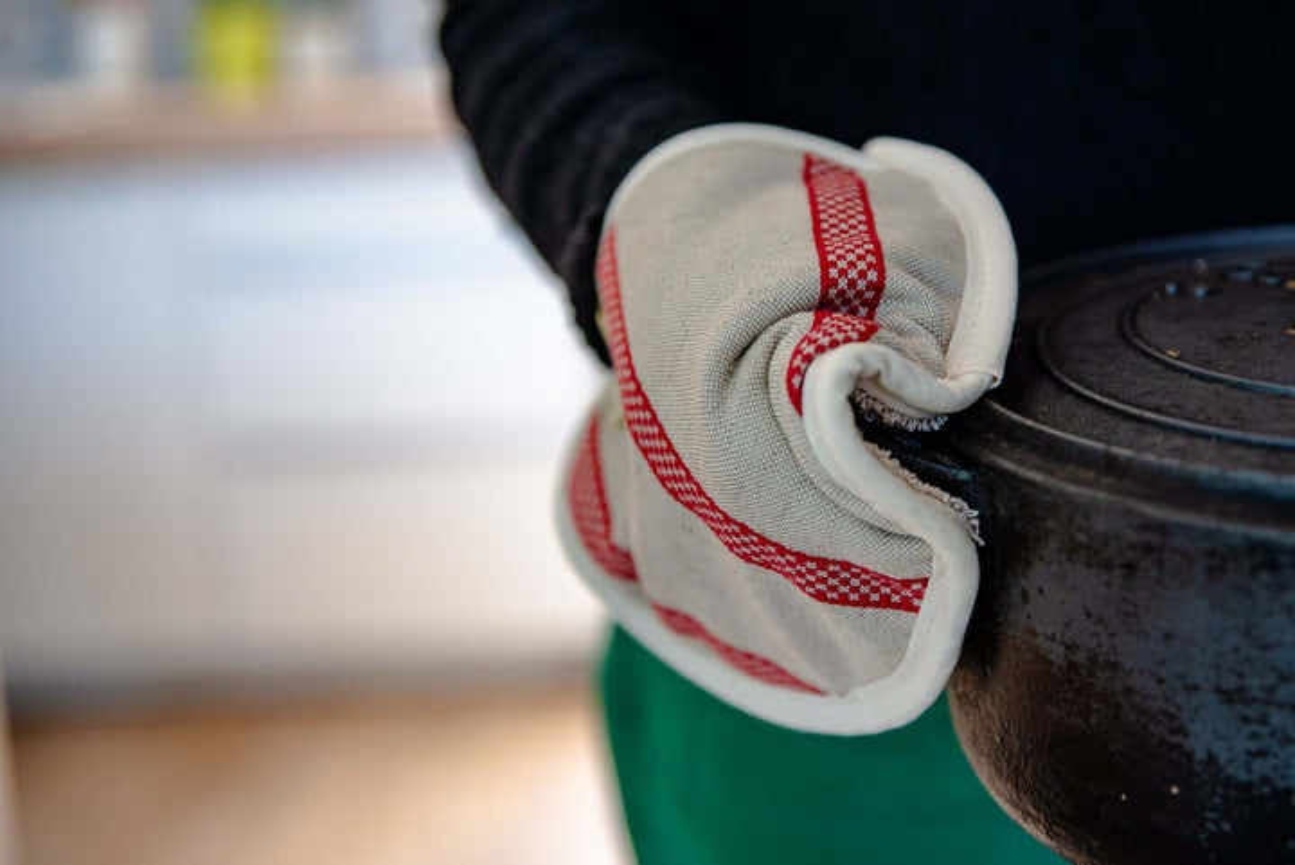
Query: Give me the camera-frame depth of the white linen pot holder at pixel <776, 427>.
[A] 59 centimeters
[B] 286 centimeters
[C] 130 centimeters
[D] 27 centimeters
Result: [A]
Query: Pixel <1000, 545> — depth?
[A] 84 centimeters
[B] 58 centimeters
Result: [B]
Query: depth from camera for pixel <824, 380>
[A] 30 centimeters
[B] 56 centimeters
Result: [B]
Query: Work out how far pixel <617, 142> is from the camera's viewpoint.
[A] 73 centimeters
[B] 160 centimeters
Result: [A]
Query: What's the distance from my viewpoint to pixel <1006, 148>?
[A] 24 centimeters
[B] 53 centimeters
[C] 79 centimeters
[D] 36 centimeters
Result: [C]
